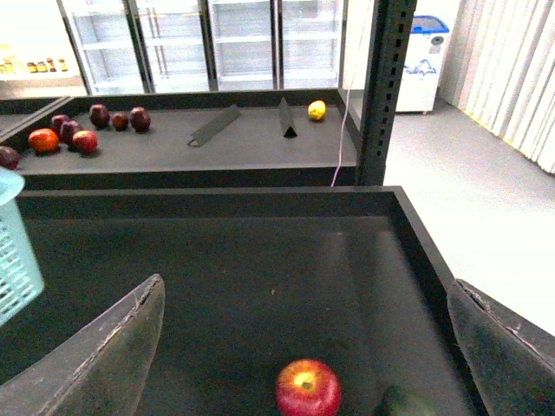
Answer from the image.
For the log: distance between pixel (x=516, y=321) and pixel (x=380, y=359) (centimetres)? Approximately 49.0 centimetres.
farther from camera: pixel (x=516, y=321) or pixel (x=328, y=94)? It would be pixel (x=328, y=94).
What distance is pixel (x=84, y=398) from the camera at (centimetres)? 6.5 centimetres or so.
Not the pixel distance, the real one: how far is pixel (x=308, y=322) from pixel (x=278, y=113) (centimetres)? Best guess: 106.3 centimetres.
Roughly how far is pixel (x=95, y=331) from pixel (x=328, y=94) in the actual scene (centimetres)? Roughly 152.2 centimetres in a straight line.
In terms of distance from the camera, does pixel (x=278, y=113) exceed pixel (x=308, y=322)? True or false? true
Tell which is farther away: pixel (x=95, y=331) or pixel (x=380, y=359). pixel (x=380, y=359)
